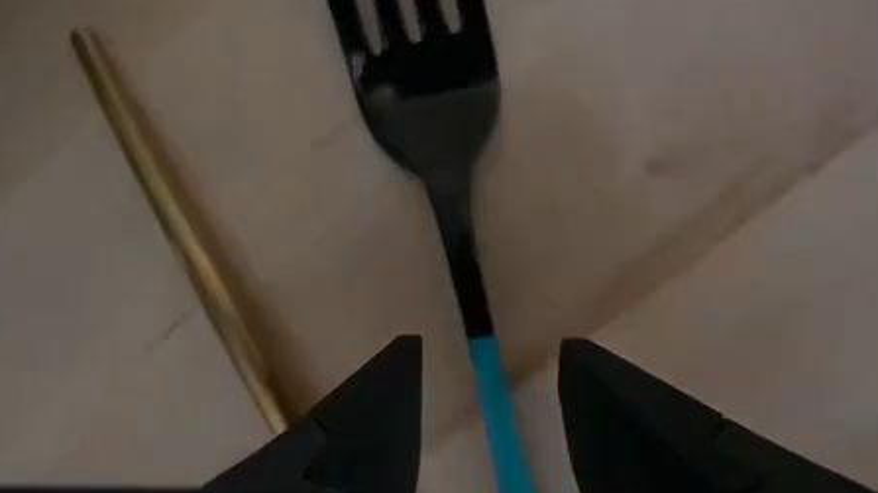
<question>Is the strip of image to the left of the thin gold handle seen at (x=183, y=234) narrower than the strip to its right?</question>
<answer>yes</answer>
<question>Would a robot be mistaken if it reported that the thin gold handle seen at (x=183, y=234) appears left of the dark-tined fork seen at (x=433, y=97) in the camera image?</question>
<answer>no</answer>
